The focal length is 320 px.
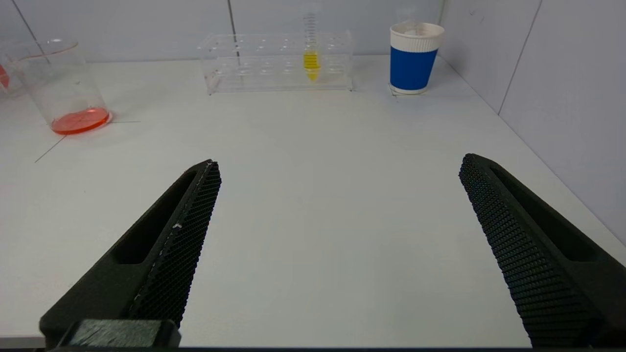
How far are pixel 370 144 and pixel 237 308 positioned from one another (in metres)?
0.245

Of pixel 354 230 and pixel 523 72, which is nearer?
pixel 354 230

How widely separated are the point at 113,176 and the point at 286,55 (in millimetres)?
302

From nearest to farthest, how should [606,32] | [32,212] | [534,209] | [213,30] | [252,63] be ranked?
1. [534,209]
2. [606,32]
3. [32,212]
4. [252,63]
5. [213,30]

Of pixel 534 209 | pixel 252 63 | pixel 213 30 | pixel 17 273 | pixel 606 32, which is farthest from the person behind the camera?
pixel 213 30

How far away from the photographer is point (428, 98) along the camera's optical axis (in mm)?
490

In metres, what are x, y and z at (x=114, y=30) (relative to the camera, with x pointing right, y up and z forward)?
(-0.390, 0.286, 0.629)

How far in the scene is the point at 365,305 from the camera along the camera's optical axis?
22.5 cm

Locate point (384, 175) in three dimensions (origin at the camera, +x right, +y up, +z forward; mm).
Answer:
(77, 0, 342)

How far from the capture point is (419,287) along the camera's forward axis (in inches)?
9.30

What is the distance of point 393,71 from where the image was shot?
19.44 inches

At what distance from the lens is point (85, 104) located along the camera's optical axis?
1.401ft

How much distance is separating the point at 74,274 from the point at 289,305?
6.97 inches

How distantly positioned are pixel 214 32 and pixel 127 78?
18.7 centimetres

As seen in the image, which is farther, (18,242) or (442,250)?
(18,242)

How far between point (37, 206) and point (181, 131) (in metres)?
0.174

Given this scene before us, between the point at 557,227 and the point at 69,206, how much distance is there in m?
0.388

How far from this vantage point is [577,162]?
0.310 metres

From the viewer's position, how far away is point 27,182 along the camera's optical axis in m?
0.352

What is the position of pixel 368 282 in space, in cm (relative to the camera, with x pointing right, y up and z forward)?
(4.2, -8.1, 24.1)

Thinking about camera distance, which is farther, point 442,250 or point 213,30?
point 213,30

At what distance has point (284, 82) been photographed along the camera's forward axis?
20.75 inches

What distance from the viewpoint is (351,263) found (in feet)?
0.836
